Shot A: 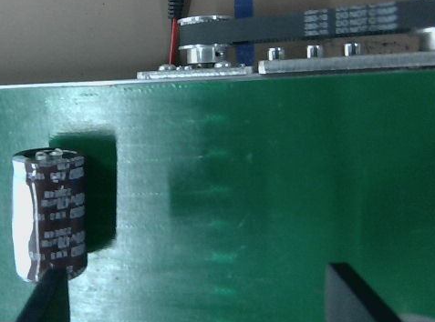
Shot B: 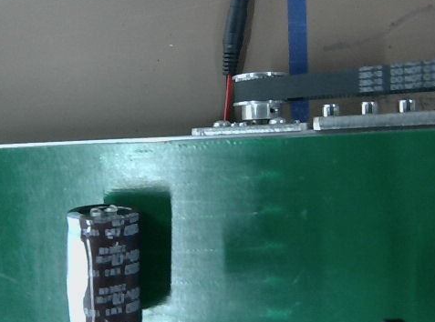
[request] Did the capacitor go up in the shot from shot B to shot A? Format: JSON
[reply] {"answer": "yes"}
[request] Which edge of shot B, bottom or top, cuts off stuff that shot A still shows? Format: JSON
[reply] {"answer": "bottom"}
